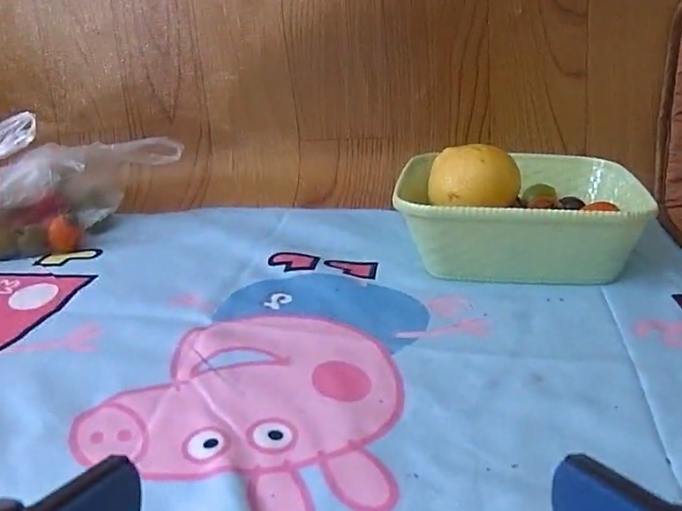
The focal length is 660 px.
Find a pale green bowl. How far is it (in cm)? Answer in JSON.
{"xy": [513, 246], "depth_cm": 39.5}
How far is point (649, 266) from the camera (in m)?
0.427
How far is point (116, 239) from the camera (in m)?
0.538
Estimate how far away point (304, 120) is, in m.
0.593
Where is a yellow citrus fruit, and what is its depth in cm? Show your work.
Position in the image: (468, 174)
Opposite edges: (429, 175), (520, 175)
Span in pixels = 520 - 429 = 91 px
Real span ≈ 6.2 cm
Depth = focal length × real span / span in pixels = 660 × 6.2 / 91 = 45.0 cm
